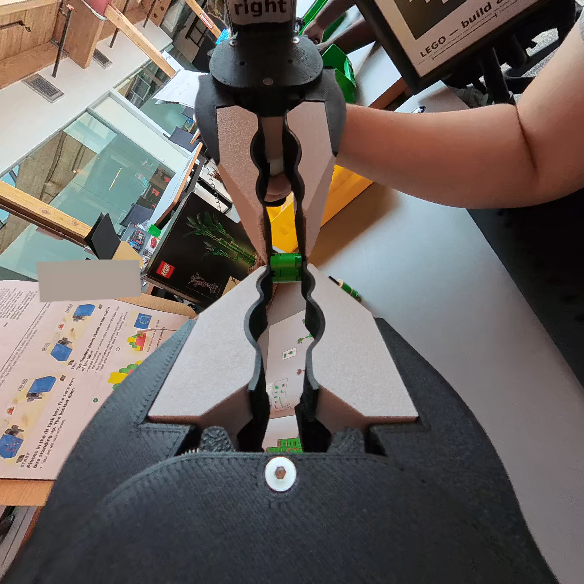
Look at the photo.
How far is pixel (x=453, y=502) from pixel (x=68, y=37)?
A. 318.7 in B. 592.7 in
A. 318.7 in
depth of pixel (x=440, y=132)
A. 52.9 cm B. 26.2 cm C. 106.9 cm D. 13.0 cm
B. 26.2 cm
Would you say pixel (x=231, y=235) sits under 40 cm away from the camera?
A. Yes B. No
B. No
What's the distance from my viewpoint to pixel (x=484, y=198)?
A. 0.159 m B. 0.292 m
B. 0.292 m
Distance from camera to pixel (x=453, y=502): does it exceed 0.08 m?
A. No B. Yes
A. No
